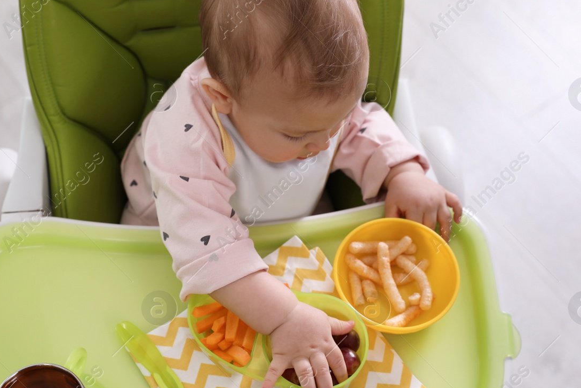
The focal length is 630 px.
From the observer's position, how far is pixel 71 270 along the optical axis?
80cm

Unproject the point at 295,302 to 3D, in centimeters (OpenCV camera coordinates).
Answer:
(1, 13, 74)

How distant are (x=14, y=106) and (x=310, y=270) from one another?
1203 millimetres

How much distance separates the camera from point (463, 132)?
5.74ft

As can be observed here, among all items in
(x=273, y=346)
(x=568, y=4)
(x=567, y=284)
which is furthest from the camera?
(x=568, y=4)

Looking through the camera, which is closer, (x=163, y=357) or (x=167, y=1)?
(x=163, y=357)

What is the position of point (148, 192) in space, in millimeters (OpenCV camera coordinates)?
(-218, -3, 955)

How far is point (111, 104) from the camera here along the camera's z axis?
0.95 meters

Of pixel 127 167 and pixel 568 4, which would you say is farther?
pixel 568 4

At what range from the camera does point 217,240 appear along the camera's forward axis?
2.47ft

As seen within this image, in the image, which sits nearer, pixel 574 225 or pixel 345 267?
pixel 345 267

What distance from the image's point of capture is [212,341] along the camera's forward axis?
2.40 ft

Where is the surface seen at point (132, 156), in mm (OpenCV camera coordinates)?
(-252, -59, 993)

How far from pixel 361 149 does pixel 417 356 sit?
0.31 m

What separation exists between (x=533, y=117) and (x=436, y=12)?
0.45 metres

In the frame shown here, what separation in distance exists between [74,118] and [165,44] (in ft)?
0.59

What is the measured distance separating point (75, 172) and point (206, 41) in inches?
12.6

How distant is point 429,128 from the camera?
44.3 inches

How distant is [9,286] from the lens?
0.78 meters

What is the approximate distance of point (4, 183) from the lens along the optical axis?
3.16ft

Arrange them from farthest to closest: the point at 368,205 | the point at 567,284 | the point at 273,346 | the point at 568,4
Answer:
the point at 568,4 → the point at 567,284 → the point at 368,205 → the point at 273,346

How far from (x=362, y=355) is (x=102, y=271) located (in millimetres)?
345

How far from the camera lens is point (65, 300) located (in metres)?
0.77
